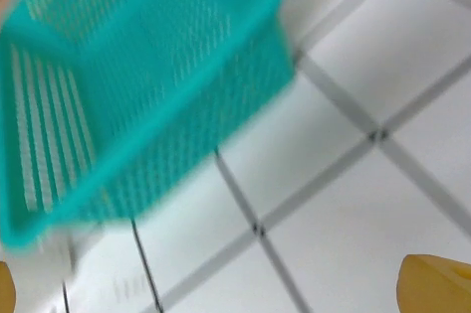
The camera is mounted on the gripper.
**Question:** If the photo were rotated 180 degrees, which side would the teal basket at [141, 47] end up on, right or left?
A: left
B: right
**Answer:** B

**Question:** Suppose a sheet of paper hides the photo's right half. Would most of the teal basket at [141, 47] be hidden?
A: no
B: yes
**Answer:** A

